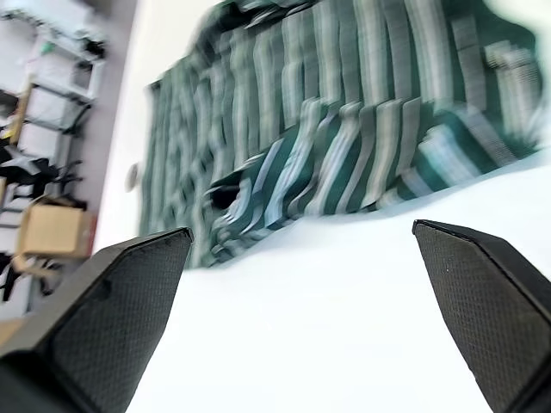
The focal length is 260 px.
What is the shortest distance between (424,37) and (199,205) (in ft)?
0.843

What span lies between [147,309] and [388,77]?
200 millimetres

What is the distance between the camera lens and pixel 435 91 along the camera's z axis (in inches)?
6.41

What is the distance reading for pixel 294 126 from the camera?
22.2 centimetres

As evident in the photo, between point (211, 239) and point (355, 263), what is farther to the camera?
point (211, 239)

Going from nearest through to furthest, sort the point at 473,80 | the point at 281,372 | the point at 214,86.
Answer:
1. the point at 473,80
2. the point at 281,372
3. the point at 214,86

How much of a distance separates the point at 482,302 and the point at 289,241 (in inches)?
6.77

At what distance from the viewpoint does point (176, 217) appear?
337 millimetres

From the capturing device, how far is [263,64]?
269mm

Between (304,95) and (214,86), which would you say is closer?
(304,95)

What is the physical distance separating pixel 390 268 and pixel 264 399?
0.149 m

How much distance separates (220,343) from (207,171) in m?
0.189

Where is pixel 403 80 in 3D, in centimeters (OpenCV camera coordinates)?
(7.9, -9.5, 17.7)

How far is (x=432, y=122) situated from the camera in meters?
0.160

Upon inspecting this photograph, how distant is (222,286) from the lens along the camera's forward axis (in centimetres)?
27.1

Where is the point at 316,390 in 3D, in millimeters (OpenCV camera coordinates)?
(22, 122, 188)

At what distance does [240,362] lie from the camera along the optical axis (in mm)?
237

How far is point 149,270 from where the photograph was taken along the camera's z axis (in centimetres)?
7.2

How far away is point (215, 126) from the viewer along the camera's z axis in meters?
0.307

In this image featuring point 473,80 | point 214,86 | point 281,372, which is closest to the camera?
point 473,80

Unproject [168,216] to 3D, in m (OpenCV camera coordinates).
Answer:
(-0.158, -0.006, 0.349)

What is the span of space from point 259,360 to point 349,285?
0.107m

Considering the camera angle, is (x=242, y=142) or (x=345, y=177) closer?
(x=345, y=177)
